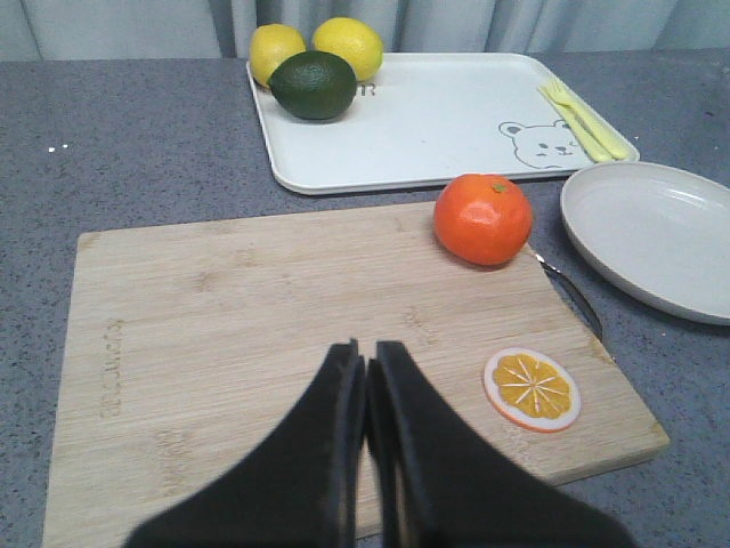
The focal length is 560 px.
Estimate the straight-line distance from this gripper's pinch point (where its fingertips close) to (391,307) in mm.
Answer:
261

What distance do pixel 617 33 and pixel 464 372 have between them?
69.0 cm

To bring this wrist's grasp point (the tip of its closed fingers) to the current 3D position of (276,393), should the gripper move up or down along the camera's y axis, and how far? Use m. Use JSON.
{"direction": "down", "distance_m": 0.047}

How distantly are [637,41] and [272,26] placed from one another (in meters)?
0.573

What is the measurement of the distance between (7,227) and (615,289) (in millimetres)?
456

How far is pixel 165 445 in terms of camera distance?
286mm

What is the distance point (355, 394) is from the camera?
0.092 metres

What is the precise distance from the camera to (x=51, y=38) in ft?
1.912

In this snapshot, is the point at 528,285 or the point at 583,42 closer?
the point at 528,285

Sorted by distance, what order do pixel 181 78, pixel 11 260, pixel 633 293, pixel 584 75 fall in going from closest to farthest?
pixel 11 260
pixel 633 293
pixel 181 78
pixel 584 75

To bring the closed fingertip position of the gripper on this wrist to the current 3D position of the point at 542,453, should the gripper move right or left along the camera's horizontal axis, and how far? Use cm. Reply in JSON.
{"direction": "right", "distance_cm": 9.7}

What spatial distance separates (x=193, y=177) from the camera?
1.565ft

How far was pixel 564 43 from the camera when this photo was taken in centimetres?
80.6

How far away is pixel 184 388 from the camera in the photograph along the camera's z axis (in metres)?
0.311

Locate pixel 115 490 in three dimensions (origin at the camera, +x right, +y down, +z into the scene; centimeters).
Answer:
(-11.8, 11.2, 26.7)

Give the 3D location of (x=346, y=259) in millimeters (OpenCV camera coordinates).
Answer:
(-14, 6, 406)

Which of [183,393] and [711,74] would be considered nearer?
[183,393]

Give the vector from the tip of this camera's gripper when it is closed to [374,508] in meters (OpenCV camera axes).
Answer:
(0.005, 0.093, 0.161)

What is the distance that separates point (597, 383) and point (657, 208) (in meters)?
0.251

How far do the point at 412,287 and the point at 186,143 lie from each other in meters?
0.260

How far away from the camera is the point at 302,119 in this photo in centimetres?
56.6

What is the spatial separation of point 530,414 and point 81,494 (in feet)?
0.770

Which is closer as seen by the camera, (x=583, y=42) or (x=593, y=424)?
(x=593, y=424)

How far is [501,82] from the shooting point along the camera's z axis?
69.1 centimetres

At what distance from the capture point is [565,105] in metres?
0.656

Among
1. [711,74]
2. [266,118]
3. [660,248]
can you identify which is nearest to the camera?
[660,248]

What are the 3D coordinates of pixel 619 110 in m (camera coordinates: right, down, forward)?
(0.306, -0.169, 0.683)
